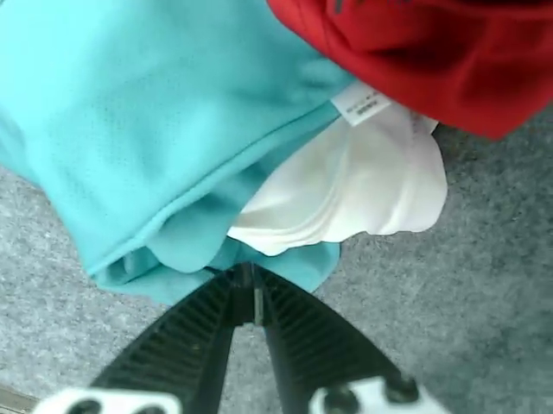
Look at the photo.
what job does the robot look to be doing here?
picking up or sorting clothes
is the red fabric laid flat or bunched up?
The red fabric is bunched up.
what's the real distance pixel (502, 402) to the teal shirt at (130, 112)
about 0.278m
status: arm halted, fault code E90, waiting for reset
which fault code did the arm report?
The arm reported fault code E90.
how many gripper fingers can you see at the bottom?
two fingers
